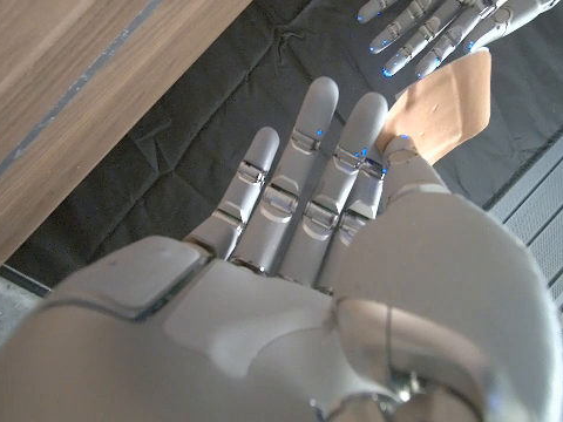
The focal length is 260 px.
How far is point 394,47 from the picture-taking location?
65.2cm

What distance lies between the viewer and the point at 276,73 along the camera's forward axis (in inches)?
24.96

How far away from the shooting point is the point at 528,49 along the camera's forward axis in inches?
27.51

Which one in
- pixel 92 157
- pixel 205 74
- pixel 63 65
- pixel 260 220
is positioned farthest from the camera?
pixel 205 74

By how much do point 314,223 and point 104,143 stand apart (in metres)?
0.545

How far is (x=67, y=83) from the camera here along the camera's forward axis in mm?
314

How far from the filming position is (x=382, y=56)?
0.656 meters

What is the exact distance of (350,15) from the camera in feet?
2.057

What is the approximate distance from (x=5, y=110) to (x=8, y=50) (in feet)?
0.227

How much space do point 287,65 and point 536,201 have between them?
3.971 ft

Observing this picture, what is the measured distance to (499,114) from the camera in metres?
0.728

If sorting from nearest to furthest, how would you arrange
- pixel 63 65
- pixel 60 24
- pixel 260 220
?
pixel 260 220 < pixel 60 24 < pixel 63 65

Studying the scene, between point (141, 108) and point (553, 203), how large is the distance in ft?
5.137

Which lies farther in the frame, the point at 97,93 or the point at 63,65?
the point at 97,93

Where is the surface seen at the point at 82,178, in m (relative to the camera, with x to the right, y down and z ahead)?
(-0.393, -0.059, 0.568)

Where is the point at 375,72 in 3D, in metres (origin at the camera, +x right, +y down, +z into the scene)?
(0.247, -0.331, 0.662)

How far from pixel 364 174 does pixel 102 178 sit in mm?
669

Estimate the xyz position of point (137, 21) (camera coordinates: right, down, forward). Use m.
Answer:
(-0.163, -0.202, 0.327)

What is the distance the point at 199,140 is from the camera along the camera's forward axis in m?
0.642

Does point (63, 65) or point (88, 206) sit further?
point (88, 206)

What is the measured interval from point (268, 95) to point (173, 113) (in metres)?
0.219

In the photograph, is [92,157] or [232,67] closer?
[92,157]

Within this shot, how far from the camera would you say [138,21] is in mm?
328
